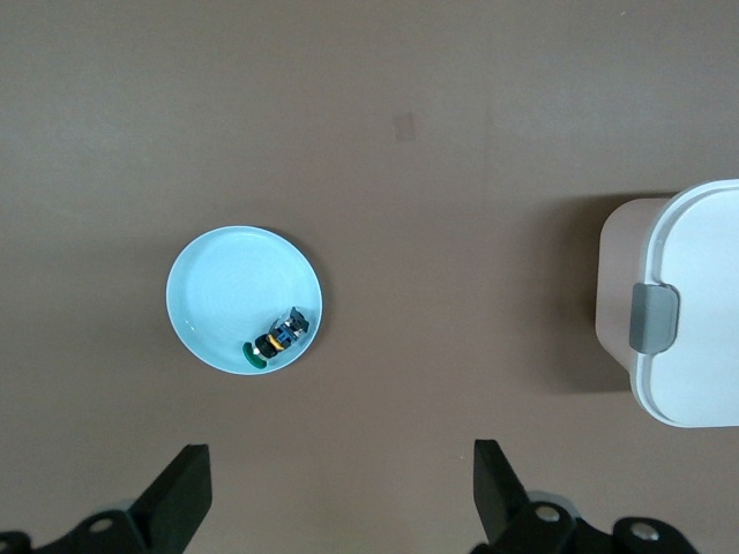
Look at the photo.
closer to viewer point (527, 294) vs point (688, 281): point (688, 281)
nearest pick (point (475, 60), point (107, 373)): point (475, 60)
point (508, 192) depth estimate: 520 mm
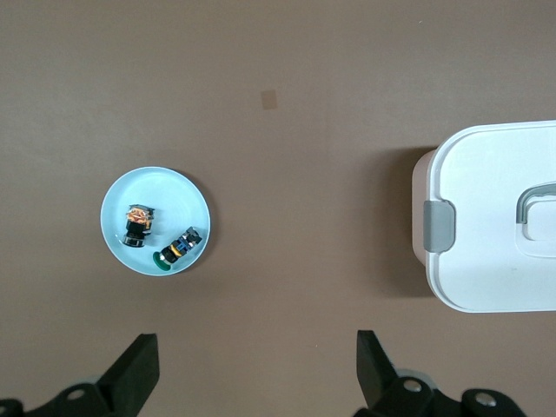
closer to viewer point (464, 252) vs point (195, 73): point (464, 252)
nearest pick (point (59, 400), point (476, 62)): point (59, 400)
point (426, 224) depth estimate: 418 mm
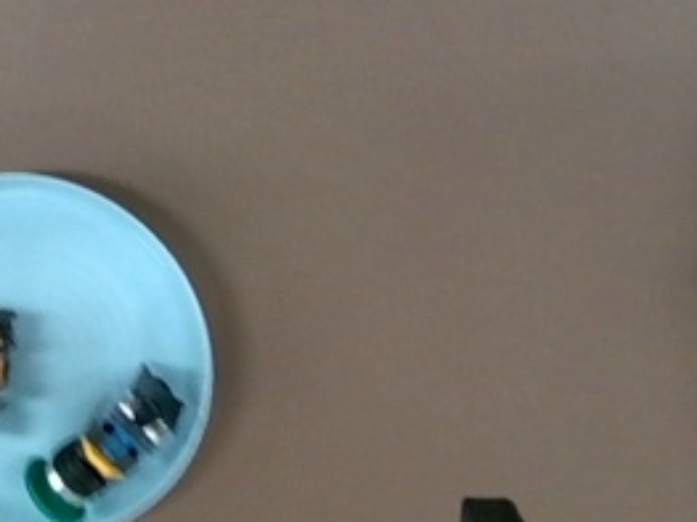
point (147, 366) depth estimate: 502 mm
